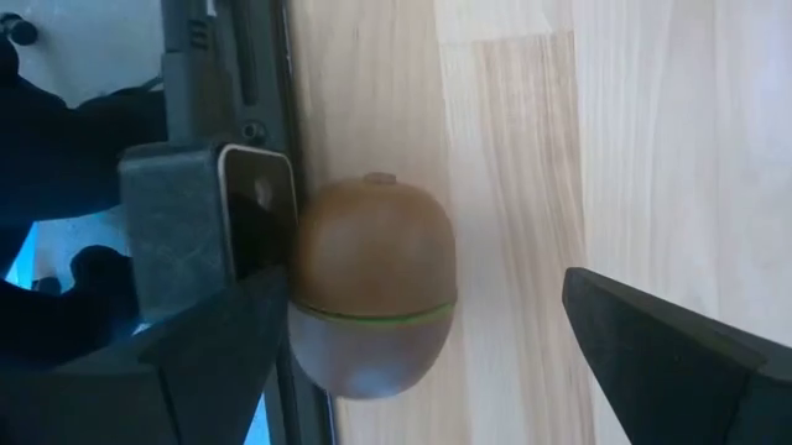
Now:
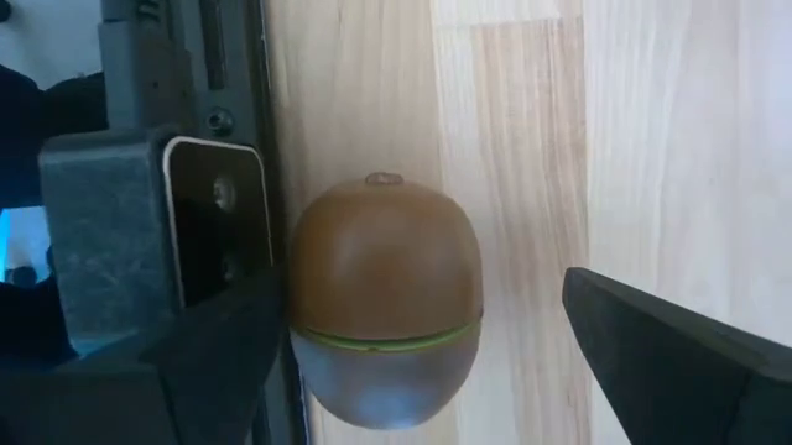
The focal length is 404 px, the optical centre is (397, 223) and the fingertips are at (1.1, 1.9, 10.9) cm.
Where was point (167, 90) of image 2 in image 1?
[213, 107]
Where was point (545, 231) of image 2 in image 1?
[544, 224]
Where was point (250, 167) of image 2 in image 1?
[282, 170]
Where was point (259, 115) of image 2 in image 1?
[287, 127]
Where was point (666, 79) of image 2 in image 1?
[651, 85]
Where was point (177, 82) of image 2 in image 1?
[221, 100]
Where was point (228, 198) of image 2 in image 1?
[265, 196]
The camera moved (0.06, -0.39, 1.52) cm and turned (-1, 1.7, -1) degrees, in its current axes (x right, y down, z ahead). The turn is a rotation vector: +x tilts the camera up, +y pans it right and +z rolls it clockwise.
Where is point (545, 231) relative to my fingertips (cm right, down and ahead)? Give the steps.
Match in image 1: (544, 224)
Lens distortion: small
With the camera's turn undone = (544, 224) rotated by (1, -1.7, 1) degrees = (531, 219)
Parallax in x = 531 - 545 = -14 px
Pixels from centre = 531 - 397 = 134 px
Depth = (focal length · move right - pixels from centre · move ahead) / parallax = (404 · 0.06 - 134 · 1.52) / (-14) = (24.24 - 203.68) / (-14) = -179.44 / (-14) = 12.8 cm
Right of the camera = (x - centre x) · depth / focal length = (545 - 397) · 12.8 / 404 = 4.7 cm
Down from the camera = (y - centre y) · depth / focal length = (231 - 223) · 12.8 / 404 = 0.3 cm
From the fingertips = (right, down, depth) - fingertips = (4.7, 0.3, 12.8) - (1.1, 1.9, 10.9) = (3.6, -1.6, 1.9) cm
If I closed now, would that point be between the fingertips? no
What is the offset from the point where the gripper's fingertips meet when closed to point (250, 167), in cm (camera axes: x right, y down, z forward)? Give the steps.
Match in image 1: (282, 170)
Lens distortion: small
With the camera's turn undone = (282, 170) rotated by (1, -1.7, 1) degrees = (270, 160)
Parallax in x = 270 - 250 = 20 px
Pixels from centre = 270 - 397 = -127 px
Depth = (focal length · move right - pixels from centre · move ahead) / parallax = (404 · 0.06 - (-127) · 1.52) / 20 = (24.24 - (-193.04)) / 20 = 217.28 / 20 = 10.9 cm
Right of the camera = (x - centre x) · depth / focal length = (250 - 397) · 10.9 / 404 = -4.0 cm
Down from the camera = (y - centre y) · depth / focal length = (167 - 223) · 10.9 / 404 = -1.5 cm
From the fingertips = (right, down, depth) - fingertips = (-4.0, -1.5, 10.9) - (1.1, 1.9, 10.9) = (-5.1, -3.4, 0.0) cm
If I closed now, would that point be between the fingertips? no
